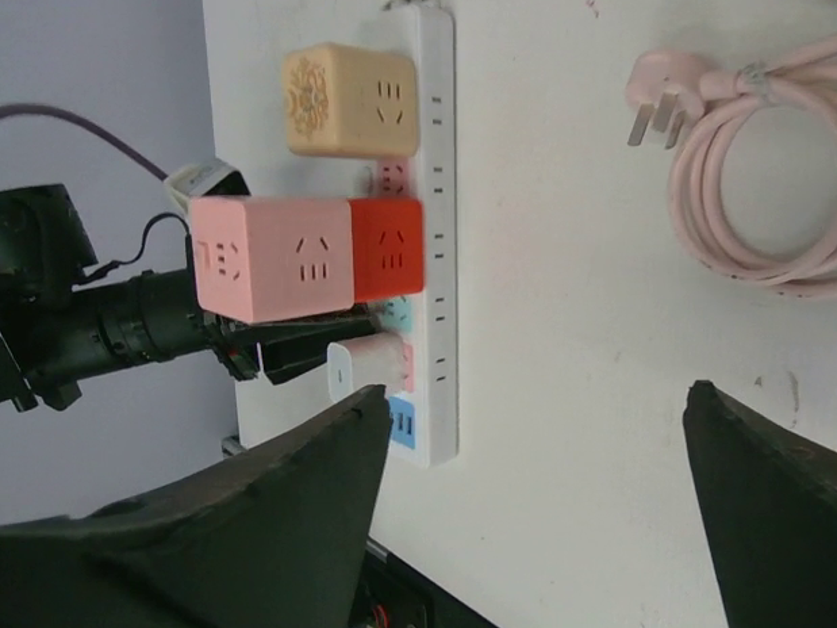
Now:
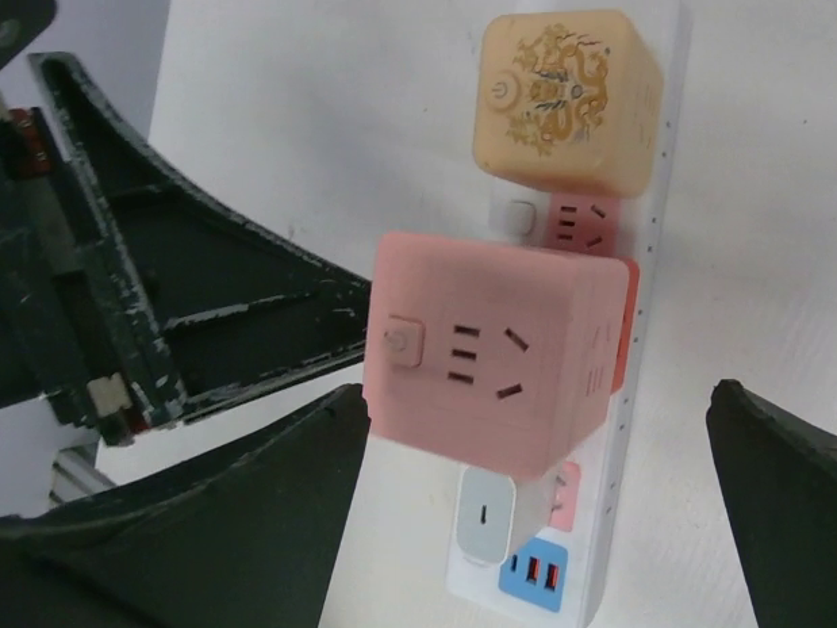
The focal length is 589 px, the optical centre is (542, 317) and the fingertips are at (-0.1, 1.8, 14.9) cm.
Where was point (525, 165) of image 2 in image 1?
[305, 148]
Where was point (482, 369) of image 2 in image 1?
[227, 265]
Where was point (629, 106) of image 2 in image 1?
[349, 101]
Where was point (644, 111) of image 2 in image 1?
[379, 99]
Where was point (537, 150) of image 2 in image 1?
[307, 138]
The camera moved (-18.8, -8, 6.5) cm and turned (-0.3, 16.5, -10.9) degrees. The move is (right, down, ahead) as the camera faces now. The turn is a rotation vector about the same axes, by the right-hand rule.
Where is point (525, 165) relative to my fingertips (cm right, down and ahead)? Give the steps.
In image 1: (305, 148)
Lens distortion: small
Corrected for the turn = (305, 148) rotated by (0.3, -16.5, 10.9) degrees = (122, 48)
Shift in x = 122 - 525 = -403 px
Pixels from centre = 122 - 542 = -420 px
Depth = (focal length * move right - pixels from centre * move ahead) / shift = (589 * (-18.8) - (-420) * 6.5) / (-403) = (-11073.2 - (-2730)) / (-403) = -8343.2 / (-403) = 20.7 cm
Right of the camera = (x - centre x) * depth / focal length = (525 - 542) * 20.7 / 589 = -0.6 cm
Down from the camera = (y - centre y) * depth / focal length = (165 - 317) * 20.7 / 589 = -5.3 cm
Offset = (right, down, depth) - fingertips = (-0.6, -5.3, 20.7) - (-0.1, 1.8, 14.9) = (-0.5, -7.1, 5.8) cm
If I closed now, would that point be between the fingertips? no
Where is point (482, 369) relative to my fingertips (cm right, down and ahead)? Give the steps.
In image 1: (227, 265)
Lens distortion: small
Corrected for the turn = (227, 265) rotated by (0.3, -16.5, 10.9) degrees = (-17, 158)
Shift in x = -17 - 482 = -499 px
Pixels from centre = -17 - 542 = -559 px
Depth = (focal length * move right - pixels from centre * move ahead) / shift = (589 * (-18.8) - (-559) * 6.5) / (-499) = (-11073.2 - (-3633.5)) / (-499) = -7439.7 / (-499) = 14.9 cm
Right of the camera = (x - centre x) * depth / focal length = (482 - 542) * 14.9 / 589 = -1.5 cm
Down from the camera = (y - centre y) * depth / focal length = (369 - 317) * 14.9 / 589 = 1.3 cm
Offset = (right, down, depth) - fingertips = (-1.5, 1.3, 14.9) - (-0.1, 1.8, 14.9) = (-1.4, -0.5, 0.0) cm
If I closed now, would that point be between the fingertips? yes
